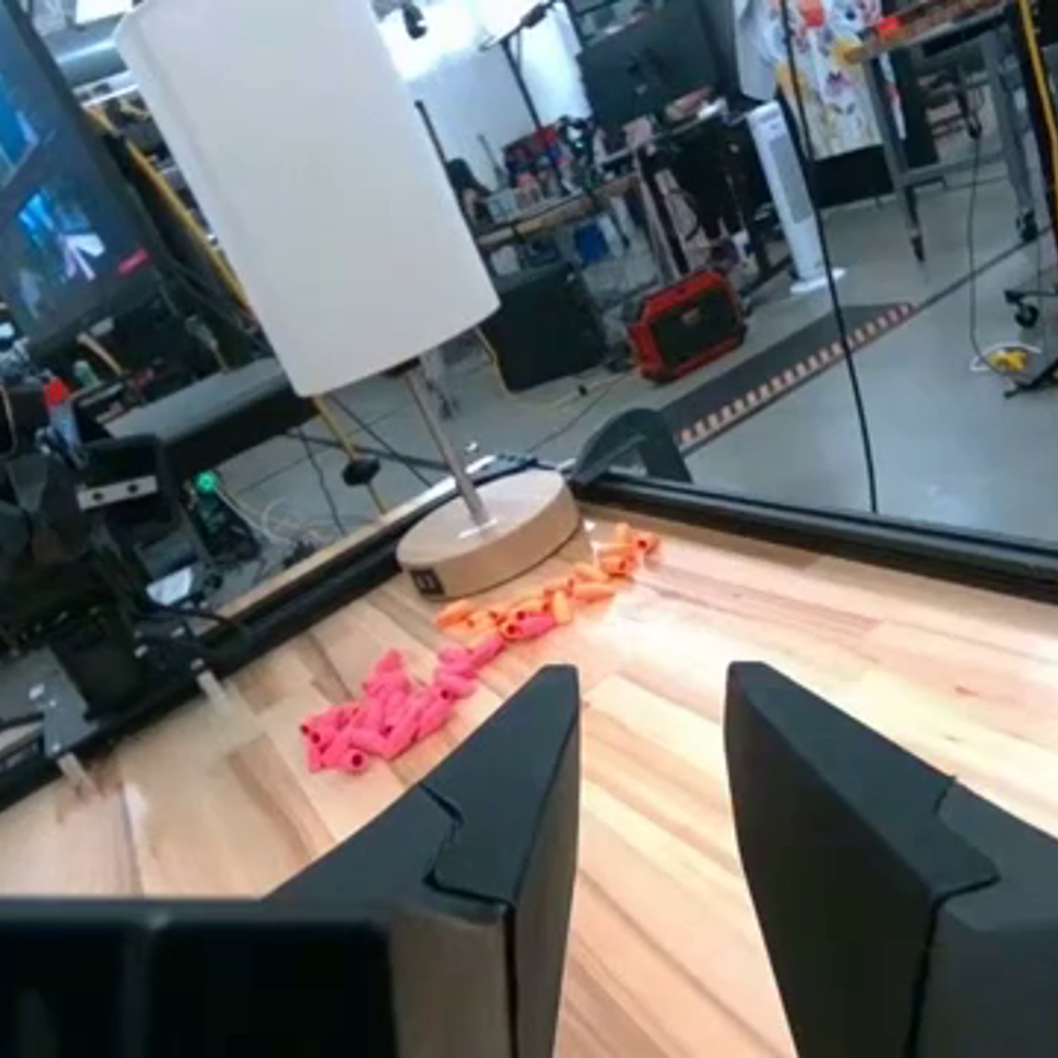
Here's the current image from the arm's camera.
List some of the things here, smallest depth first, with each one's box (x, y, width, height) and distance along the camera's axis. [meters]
- white table lamp: [115, 0, 464, 597], 0.562 m
- black monitor: [579, 0, 141, 129], 4.369 m

